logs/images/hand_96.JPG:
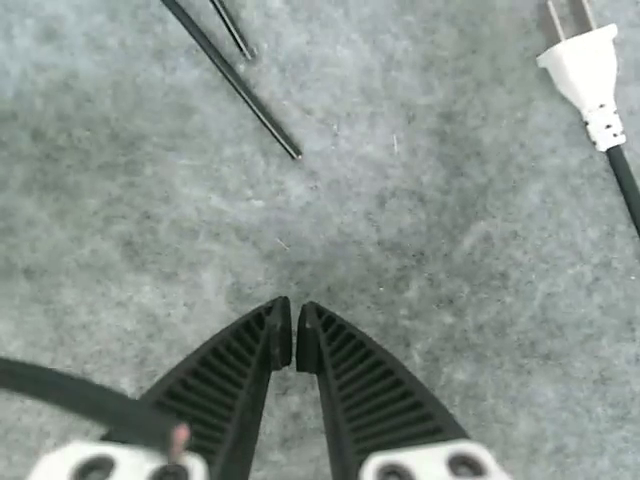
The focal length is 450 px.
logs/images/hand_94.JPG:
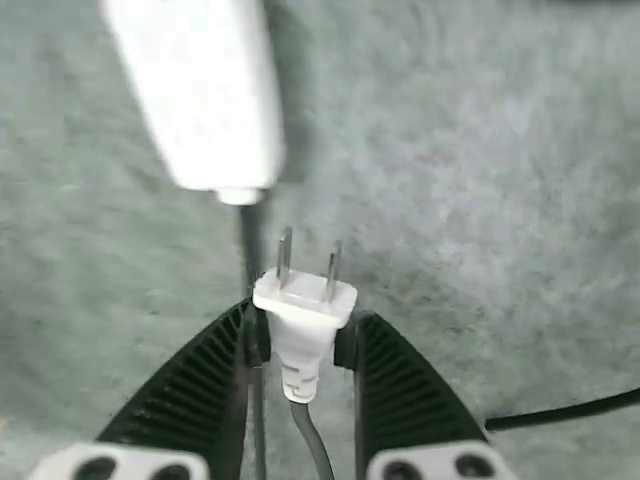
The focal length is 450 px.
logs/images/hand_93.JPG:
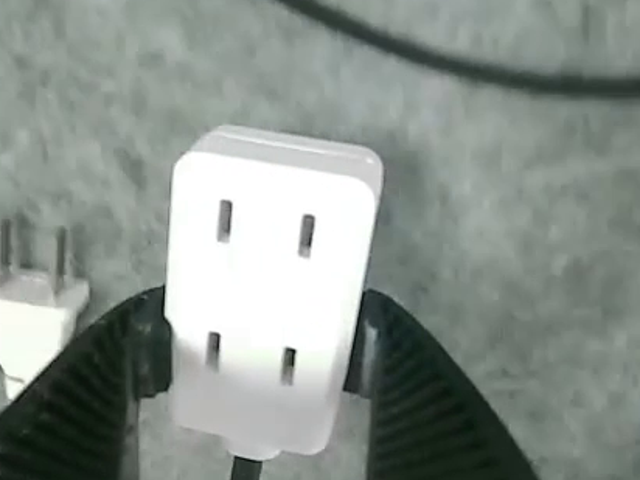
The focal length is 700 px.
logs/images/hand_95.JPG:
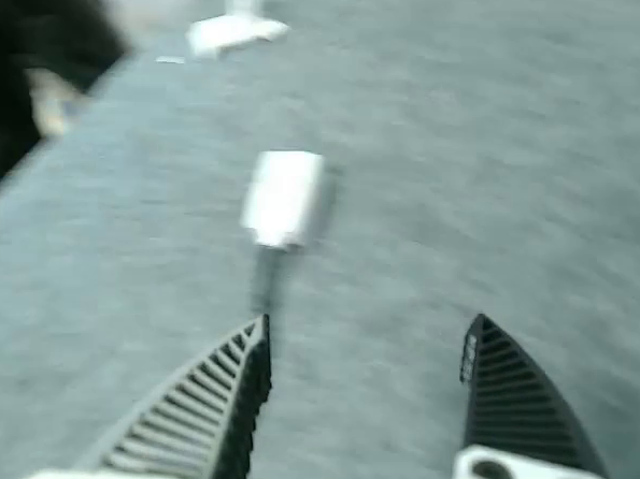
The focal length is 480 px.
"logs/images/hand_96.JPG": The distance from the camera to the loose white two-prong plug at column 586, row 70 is 141 millimetres.
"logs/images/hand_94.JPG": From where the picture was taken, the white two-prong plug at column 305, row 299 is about 119 millimetres away.
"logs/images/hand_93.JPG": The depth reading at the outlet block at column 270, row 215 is 113 millimetres.
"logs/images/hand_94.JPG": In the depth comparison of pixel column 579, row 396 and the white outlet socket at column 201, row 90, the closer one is the white outlet socket at column 201, row 90.
